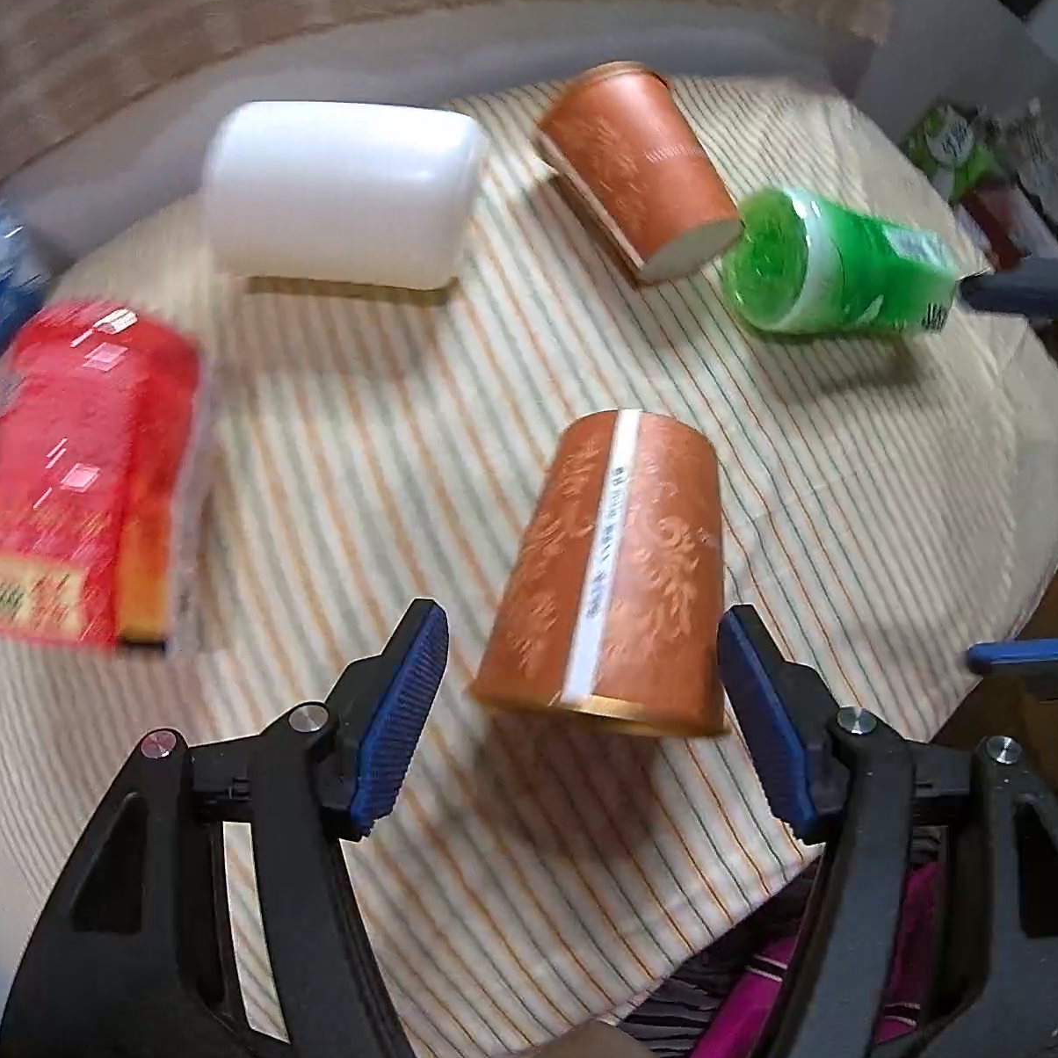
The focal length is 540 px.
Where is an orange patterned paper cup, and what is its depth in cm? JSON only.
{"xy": [620, 589], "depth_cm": 12.4}
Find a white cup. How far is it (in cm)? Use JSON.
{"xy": [348, 192], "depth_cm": 14.8}
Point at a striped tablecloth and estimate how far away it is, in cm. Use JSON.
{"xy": [418, 464], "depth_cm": 18.4}
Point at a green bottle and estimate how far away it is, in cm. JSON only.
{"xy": [831, 271], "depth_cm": 18.6}
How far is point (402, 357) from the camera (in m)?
0.195
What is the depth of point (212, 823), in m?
0.060
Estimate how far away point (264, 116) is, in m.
0.134
